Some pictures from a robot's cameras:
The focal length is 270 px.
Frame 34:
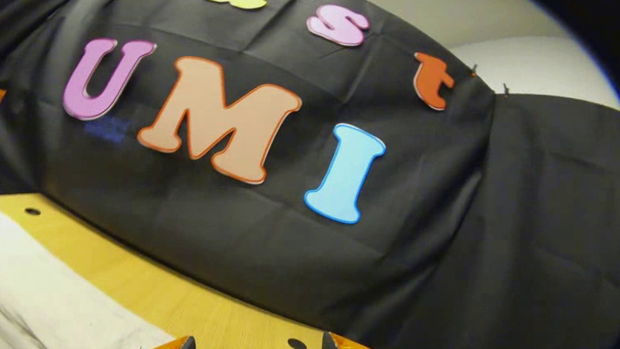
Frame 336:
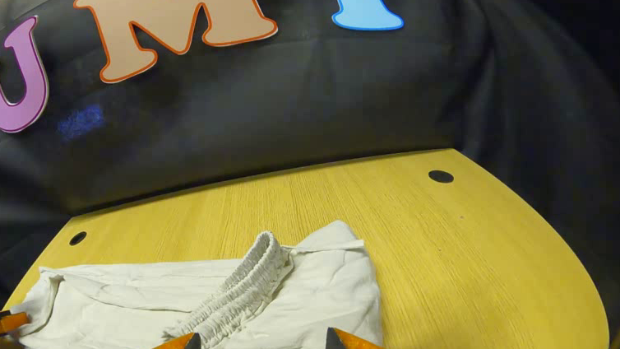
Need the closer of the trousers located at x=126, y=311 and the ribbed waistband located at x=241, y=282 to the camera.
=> The ribbed waistband is nearer the lens.
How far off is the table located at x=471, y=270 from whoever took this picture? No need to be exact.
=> Close to 0.28m.
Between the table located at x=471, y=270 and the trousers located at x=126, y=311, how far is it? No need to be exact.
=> My estimate is 0.48m.
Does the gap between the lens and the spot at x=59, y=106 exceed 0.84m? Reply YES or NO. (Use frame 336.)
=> NO
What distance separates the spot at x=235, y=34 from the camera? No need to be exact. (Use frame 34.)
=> About 0.67m from the camera.
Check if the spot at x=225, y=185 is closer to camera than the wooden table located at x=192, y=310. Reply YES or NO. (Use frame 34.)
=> NO
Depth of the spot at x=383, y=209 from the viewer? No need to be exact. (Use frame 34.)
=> About 0.75m from the camera.
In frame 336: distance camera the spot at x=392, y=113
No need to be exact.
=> Looks like 0.57m.
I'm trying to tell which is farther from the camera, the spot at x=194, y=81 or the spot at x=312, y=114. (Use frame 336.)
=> The spot at x=312, y=114 is deeper.
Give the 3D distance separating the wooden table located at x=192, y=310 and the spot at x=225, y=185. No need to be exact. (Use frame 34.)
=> Approximately 0.37m.
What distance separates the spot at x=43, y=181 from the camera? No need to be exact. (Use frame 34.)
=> The spot at x=43, y=181 sits about 0.51m away.
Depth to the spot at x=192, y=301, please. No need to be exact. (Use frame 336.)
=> 0.27m from the camera.
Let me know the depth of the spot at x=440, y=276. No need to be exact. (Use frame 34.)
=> The camera is 0.75m from the spot at x=440, y=276.
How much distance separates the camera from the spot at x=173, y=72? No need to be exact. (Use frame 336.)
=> I'd say 0.44m.
